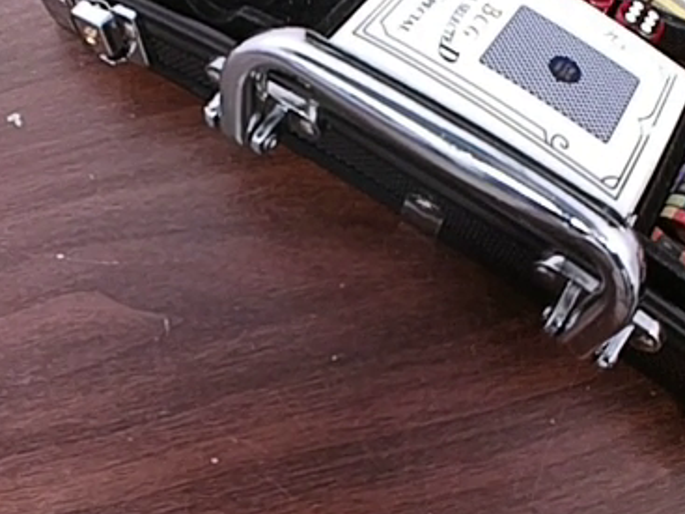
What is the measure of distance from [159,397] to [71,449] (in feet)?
0.09

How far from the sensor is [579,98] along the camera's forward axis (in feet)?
0.51

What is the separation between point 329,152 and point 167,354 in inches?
2.60

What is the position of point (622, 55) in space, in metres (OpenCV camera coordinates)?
(0.079, -0.059, 0.164)

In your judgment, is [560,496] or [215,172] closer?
[560,496]

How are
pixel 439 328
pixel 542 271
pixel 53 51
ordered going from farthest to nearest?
pixel 53 51 > pixel 439 328 > pixel 542 271

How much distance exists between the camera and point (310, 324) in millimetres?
157

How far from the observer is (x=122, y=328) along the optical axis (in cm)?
15.5

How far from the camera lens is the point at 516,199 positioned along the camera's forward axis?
0.377 ft

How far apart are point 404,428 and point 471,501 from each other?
0.079 ft

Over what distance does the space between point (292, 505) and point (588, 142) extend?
116 mm

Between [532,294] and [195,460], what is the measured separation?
0.09 metres

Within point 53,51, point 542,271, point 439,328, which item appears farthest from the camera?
point 53,51

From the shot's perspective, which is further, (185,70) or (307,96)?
(185,70)

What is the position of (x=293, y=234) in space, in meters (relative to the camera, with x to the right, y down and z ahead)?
(-0.013, -0.006, 0.167)

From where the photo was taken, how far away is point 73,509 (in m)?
0.14

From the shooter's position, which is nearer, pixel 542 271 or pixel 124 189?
pixel 542 271

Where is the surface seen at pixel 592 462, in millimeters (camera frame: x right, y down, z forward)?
(64, 51, 146)

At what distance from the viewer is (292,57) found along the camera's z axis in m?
0.12

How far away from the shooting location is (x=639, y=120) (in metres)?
0.16

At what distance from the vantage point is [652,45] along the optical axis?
179 mm

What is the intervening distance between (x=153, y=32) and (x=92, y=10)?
0.02 metres

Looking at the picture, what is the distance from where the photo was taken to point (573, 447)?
14.7 cm
